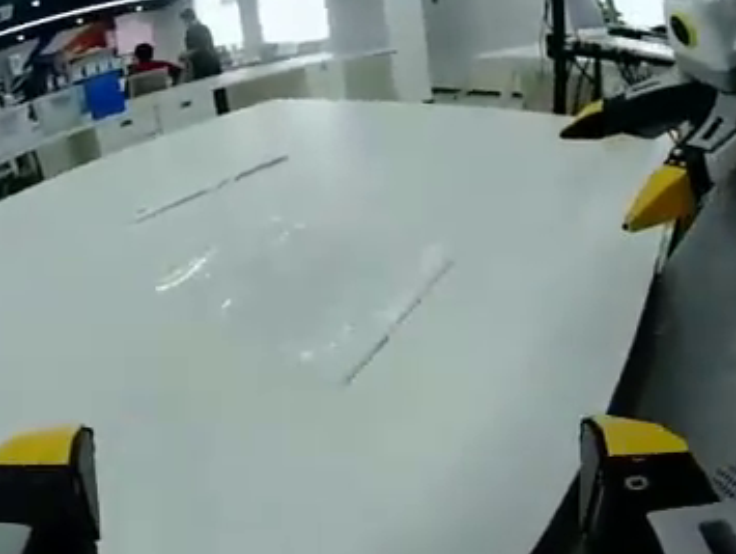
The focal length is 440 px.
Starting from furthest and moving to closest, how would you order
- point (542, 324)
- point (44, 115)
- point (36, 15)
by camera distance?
point (36, 15) > point (44, 115) > point (542, 324)

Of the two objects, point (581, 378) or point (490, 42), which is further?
point (490, 42)

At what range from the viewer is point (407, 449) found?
22.5cm

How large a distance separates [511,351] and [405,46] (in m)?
4.265

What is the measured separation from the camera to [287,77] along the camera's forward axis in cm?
286.6

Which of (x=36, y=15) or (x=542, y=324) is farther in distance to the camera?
(x=36, y=15)

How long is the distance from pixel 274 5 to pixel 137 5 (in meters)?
1.920

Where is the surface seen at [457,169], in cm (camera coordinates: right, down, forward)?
(12.4, -14.6, 58.4)

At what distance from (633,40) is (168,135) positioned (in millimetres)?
1275

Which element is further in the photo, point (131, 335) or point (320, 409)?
point (131, 335)

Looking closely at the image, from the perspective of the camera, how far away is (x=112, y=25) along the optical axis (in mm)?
4191

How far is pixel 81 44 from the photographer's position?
3.966 meters

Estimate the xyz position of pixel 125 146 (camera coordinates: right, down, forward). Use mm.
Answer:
(-1326, -690, 2061)

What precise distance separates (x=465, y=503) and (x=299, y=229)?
13.66 inches

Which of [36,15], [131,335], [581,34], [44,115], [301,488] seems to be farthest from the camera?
[36,15]

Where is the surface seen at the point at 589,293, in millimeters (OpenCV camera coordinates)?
(174, 17, 314)

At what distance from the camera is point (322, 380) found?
27.7 cm

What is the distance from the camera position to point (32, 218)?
64.2 centimetres

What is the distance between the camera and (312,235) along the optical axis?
1.497 feet

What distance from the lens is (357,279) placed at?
0.376 meters

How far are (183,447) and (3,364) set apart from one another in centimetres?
23.1

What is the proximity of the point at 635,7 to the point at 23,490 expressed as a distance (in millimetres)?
4838

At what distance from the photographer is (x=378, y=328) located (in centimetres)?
31.6
